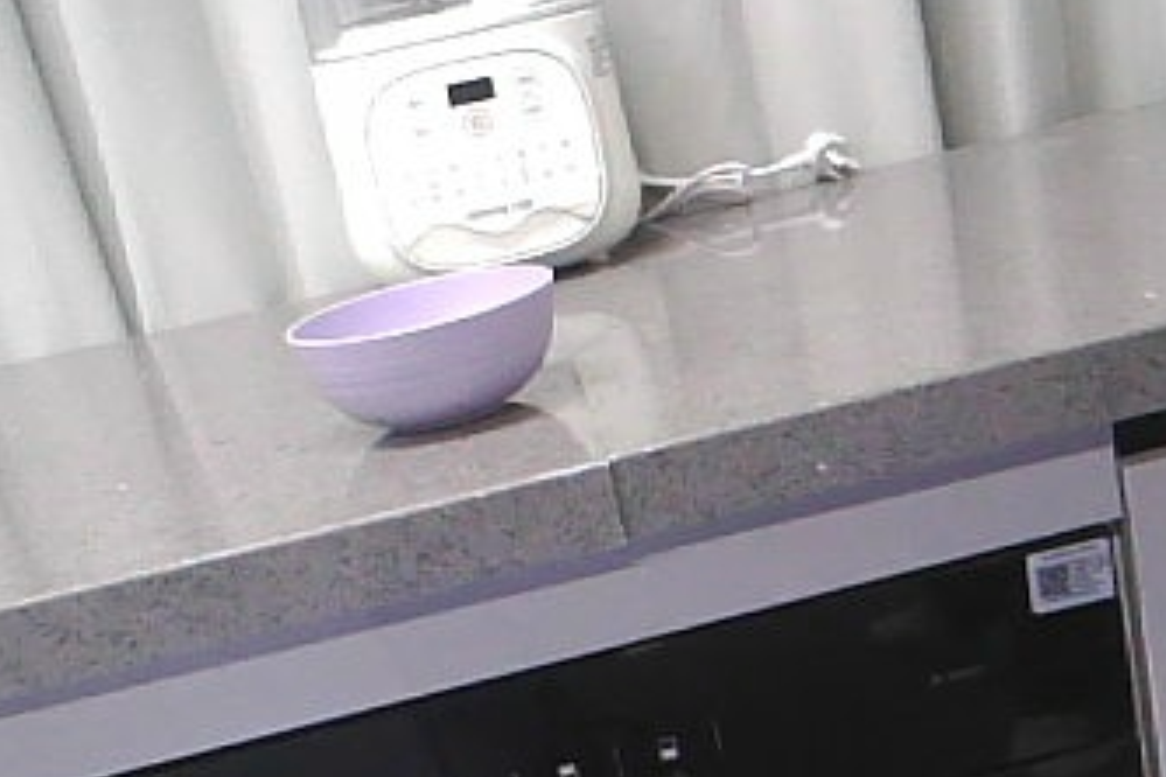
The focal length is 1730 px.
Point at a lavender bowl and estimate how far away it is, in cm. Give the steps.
Pixel: (421, 355)
Endpoints: (316, 381), (551, 322)
Apparent size = √((551 - 316)² + (381 - 322)²) = 242 px
Physical size ≈ 11.4 cm
Depth = focal length × physical size / apparent size = 1730 × 11.4 / 242 = 81.5 cm
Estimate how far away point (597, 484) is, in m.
0.738
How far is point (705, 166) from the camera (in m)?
1.346
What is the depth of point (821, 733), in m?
0.807
